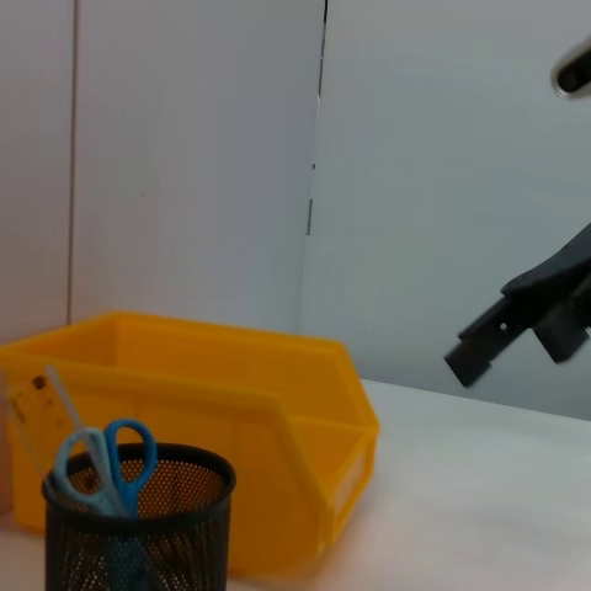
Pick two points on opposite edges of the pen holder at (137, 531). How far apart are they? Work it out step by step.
Actual size ≈ 7.4 cm
Edges: (46, 517), (229, 517)
Size in pixels = 229 - 46 = 183 px
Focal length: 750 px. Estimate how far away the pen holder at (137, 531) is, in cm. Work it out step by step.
Distance = focal length × actual size / size in pixels = 750 × 7.4 / 183 = 30.3 cm
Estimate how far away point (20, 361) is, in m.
0.444
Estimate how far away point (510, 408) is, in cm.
81.6
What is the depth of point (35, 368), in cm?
44.4
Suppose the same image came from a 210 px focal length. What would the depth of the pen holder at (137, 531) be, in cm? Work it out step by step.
Distance = focal length × actual size / size in pixels = 210 × 7.4 / 183 = 8.5 cm
